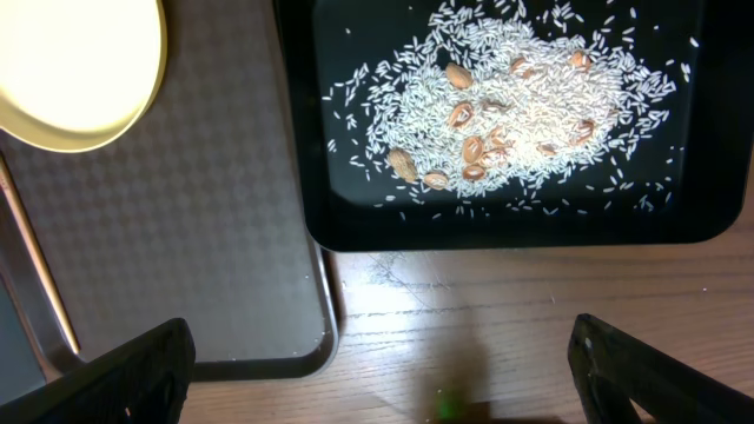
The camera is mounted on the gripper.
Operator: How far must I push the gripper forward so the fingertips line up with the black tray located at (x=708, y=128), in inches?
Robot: 6.8 in
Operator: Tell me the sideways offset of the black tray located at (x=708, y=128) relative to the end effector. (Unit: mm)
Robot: 215 mm right
